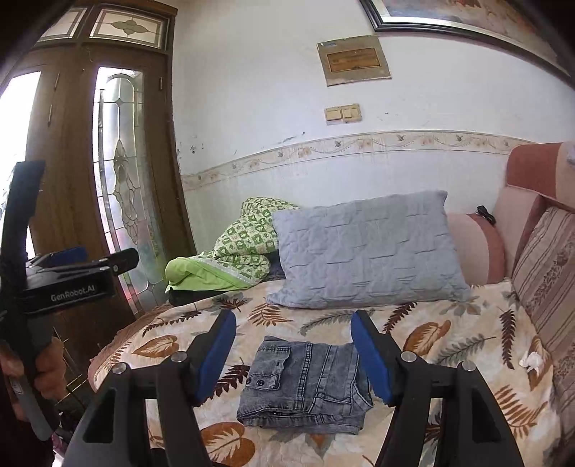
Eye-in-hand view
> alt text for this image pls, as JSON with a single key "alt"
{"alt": "Folded denim on a leaf-print cover in front of a grey pillow, with black gripper fingers in the foreground"}
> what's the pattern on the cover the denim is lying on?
It has a print of brown, rust and grey leaves on a cream background.
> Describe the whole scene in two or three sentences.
A robot-style gripper with black fingers faces a leaf-patterned bed or sofa with a folded piece of denim on it. A grey pillow and some green fabric sit behind the denim, against a white wall with a decorative border. On the left is a dark wooden door with leaded glass, and a hand is holding the device at the edge of the frame.
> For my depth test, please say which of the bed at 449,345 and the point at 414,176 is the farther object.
point at 414,176
